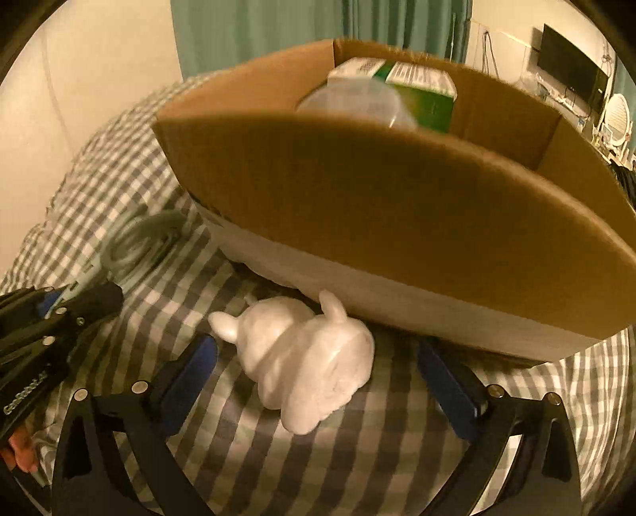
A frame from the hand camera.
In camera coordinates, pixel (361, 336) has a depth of 86 millimeters.
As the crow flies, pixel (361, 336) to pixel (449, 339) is 43 millimeters.
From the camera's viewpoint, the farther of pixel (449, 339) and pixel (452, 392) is pixel (449, 339).
